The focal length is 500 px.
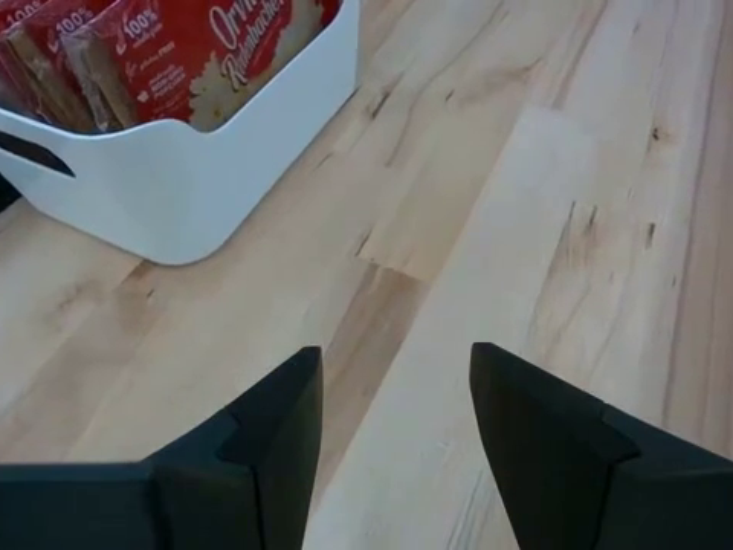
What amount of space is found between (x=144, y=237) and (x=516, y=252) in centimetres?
16.8

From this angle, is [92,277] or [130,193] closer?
[130,193]

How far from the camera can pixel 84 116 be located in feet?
0.588

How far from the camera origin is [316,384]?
9.0 cm

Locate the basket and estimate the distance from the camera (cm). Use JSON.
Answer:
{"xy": [209, 184], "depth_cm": 20.4}

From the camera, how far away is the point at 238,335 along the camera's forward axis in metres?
0.201

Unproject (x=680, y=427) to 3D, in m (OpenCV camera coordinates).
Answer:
(0.110, 0.053, 0.175)

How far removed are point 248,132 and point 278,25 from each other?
0.063 metres

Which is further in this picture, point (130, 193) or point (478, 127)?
point (478, 127)

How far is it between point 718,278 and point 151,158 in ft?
0.789

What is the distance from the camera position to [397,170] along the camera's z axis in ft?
0.884

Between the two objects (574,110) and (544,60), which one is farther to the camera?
(544,60)

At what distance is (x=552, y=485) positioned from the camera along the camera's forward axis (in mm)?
72

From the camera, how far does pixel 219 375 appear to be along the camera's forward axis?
0.619 feet

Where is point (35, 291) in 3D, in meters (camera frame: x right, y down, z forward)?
(-0.153, 0.007, 0.221)

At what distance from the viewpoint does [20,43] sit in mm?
168

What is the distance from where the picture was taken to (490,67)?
1.080 feet

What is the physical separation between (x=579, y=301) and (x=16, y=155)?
0.817ft
